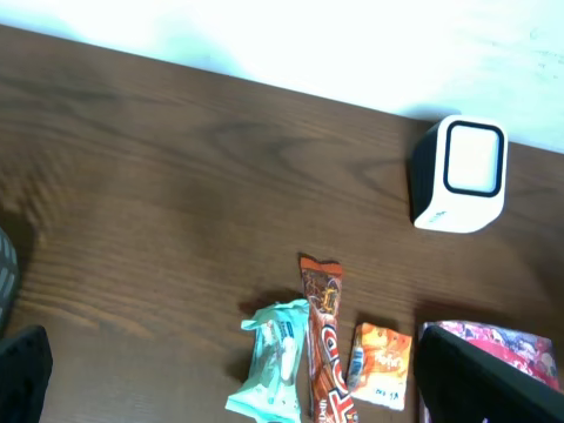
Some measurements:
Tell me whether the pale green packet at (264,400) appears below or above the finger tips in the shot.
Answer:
In the shot, the pale green packet at (264,400) is below the finger tips.
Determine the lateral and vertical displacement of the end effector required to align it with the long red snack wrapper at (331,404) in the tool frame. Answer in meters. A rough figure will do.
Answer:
It's 0.10 m to the right and 0.26 m down.
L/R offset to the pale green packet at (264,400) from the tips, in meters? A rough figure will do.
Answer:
0.03 m to the right, roughly.
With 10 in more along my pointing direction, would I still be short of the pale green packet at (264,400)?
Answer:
no
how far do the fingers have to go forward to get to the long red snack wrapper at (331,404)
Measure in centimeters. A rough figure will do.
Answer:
18 cm forward.
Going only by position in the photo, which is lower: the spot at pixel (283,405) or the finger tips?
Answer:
The spot at pixel (283,405) is lower in the photo.
